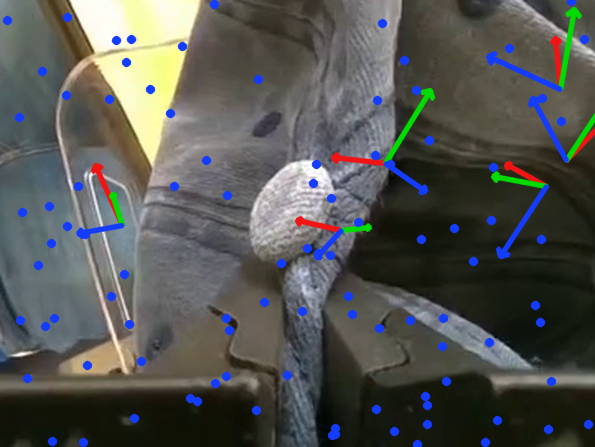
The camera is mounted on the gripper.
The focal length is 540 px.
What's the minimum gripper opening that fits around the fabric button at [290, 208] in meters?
0.018

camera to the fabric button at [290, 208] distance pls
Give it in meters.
0.090

